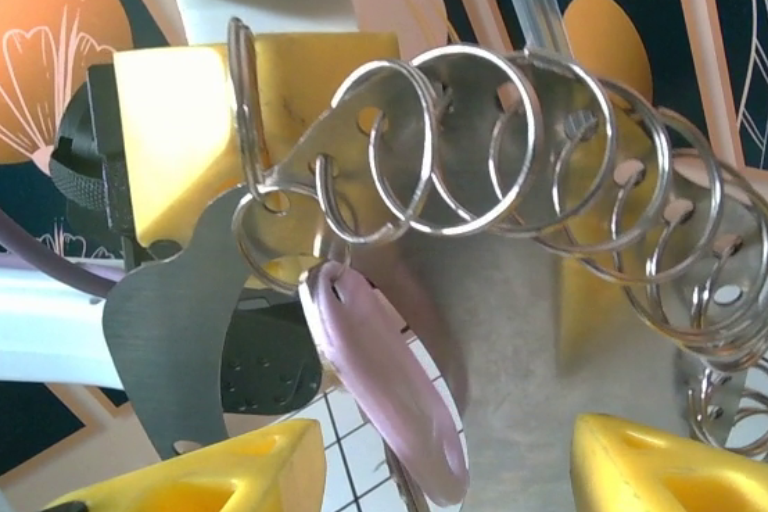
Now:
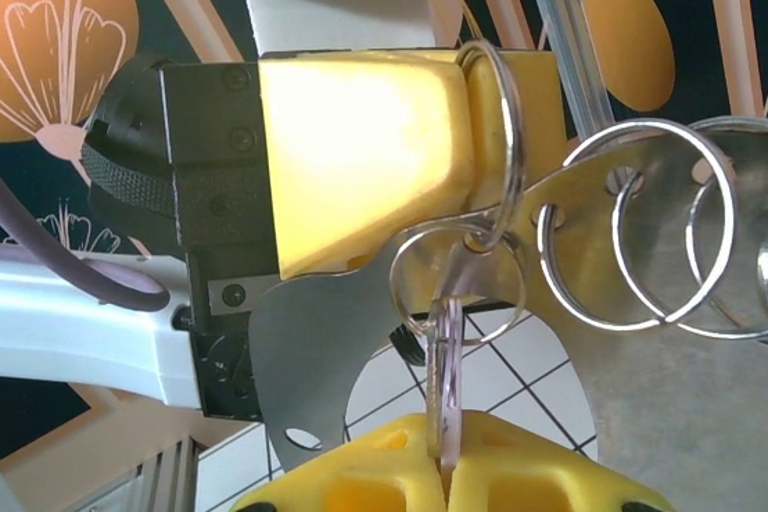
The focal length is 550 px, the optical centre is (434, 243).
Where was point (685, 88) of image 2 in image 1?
[662, 102]
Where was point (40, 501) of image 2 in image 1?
out of view
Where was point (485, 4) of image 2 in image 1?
[470, 25]
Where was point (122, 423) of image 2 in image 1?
[117, 441]
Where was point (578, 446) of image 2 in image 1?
hidden
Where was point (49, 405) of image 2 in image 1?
[41, 424]
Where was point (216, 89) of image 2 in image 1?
moved
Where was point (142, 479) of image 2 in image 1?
hidden
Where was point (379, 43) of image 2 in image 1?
hidden
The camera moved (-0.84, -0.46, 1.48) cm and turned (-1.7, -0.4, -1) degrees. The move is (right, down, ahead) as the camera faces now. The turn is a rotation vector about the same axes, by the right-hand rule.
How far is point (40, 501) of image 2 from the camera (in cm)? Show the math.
In image 1: out of view, so can't triangulate
Depth by eye: about 72.5 cm
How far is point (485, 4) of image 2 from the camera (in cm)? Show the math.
In image 1: (470, 25)
Lens distortion: small
Without the rotation = (470, 25) rotated by (1.7, 0.4, 1) degrees = (478, 6)
Parallax in x = 478 - 485 = -7 px, too small to triangulate
Depth by eye: about 70.6 cm
